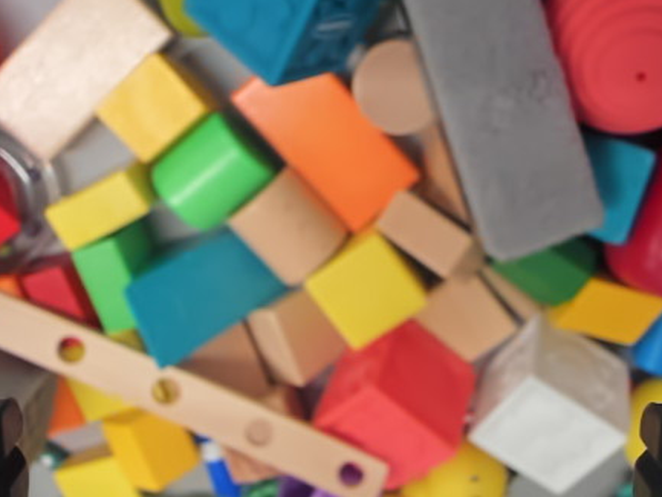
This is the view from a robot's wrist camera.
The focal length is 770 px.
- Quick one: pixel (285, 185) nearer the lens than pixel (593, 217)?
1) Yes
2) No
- 2)
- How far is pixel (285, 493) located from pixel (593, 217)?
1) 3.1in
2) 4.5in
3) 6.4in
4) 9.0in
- 4)
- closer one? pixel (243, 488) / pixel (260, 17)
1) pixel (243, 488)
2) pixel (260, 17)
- 2)
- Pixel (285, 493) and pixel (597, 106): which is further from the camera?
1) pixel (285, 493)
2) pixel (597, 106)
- 1)
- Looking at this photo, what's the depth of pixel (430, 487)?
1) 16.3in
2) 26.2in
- 1)
